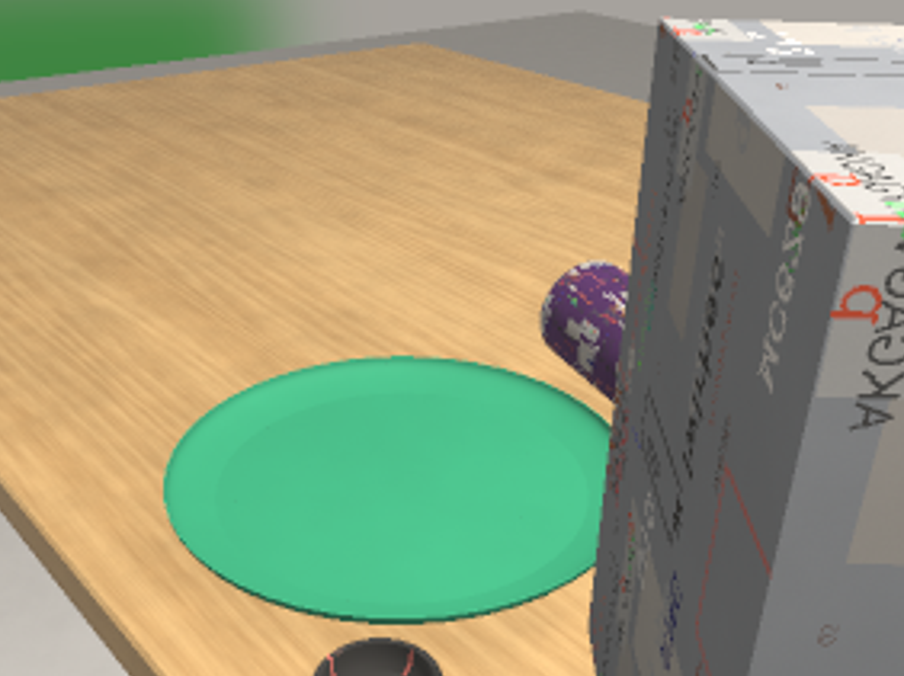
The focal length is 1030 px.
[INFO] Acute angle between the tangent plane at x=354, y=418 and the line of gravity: 90°
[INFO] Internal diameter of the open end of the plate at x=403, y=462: 0.23m
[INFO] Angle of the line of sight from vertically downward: 64°
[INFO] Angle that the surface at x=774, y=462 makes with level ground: 90°
